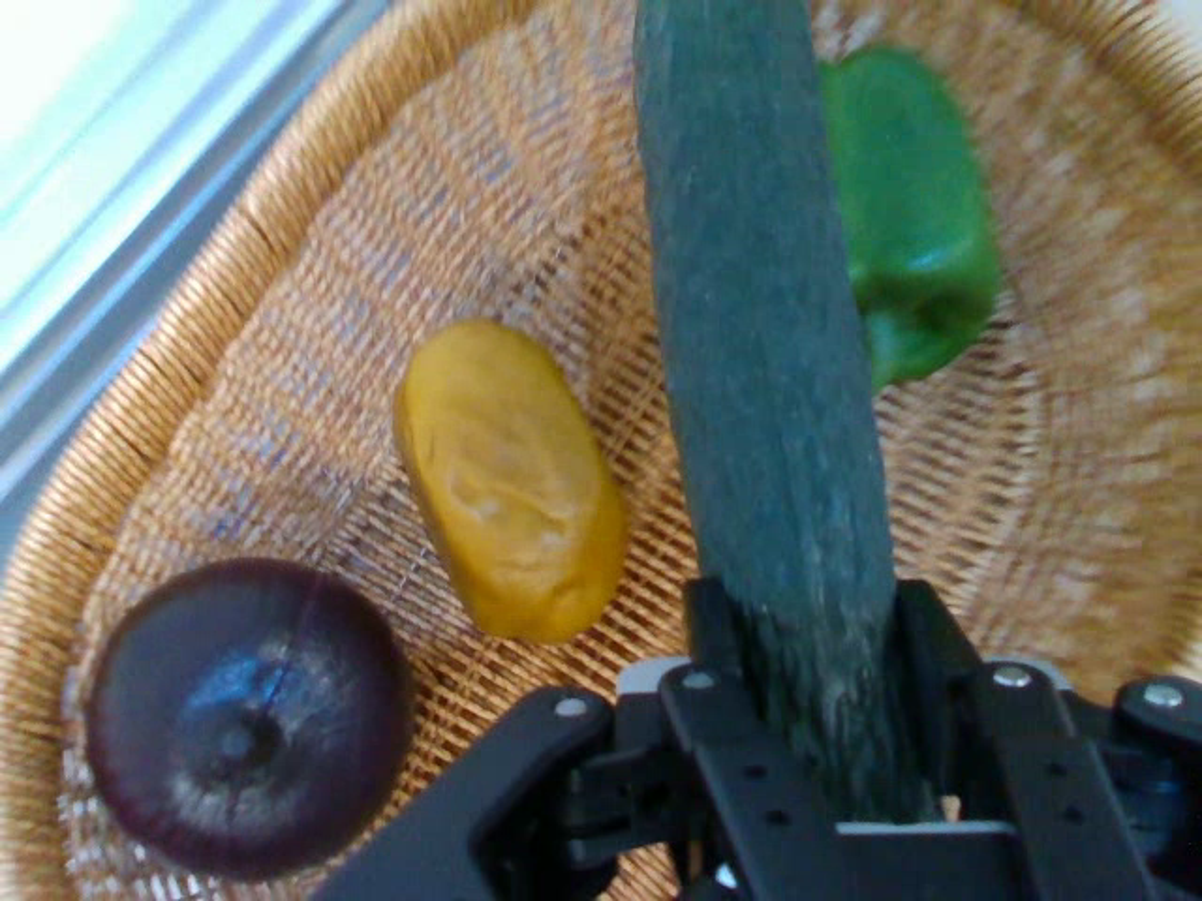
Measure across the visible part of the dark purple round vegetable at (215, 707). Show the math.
Physical span ≈ 7.6 cm
Endpoints: (97, 670), (396, 765)
Span in the image = √((396 − 97)² + (765 − 670)²) = 314 px
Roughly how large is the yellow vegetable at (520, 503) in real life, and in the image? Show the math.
Physical span ≈ 8.8 cm
Endpoints: (442, 331), (579, 632)
Span in the image = √((579 − 442)² + (632 − 331)²) = 331 px
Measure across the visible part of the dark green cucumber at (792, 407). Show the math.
Physical span ≈ 3.1 cm
Endpoints: (672, 424), (869, 397)
Span in the image = √((869 − 672)² + (424 − 397)²) = 199 px
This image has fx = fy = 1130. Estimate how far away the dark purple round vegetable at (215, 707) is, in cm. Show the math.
Depth = focal length × physical span / span in the image = 1130 × 7.6 / 314 = 27.4 cm
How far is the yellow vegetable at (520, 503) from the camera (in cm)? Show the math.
Depth = focal length × physical span / span in the image = 1130 × 8.8 / 331 = 30.0 cm
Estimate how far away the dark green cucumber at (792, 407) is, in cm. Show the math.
Depth = focal length × physical span / span in the image = 1130 × 3.1 / 199 = 17.6 cm
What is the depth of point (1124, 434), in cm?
30.6
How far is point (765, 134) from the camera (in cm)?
18.4
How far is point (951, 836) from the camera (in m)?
0.109
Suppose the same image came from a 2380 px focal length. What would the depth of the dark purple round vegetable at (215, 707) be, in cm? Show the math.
Depth = focal length × physical span / span in the image = 2380 × 7.6 / 314 = 57.6 cm
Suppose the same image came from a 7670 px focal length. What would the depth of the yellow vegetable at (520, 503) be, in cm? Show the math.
Depth = focal length × physical span / span in the image = 7670 × 8.8 / 331 = 203.9 cm
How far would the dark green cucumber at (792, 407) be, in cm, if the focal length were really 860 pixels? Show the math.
Depth = focal length × physical span / span in the image = 860 × 3.1 / 199 = 13.4 cm
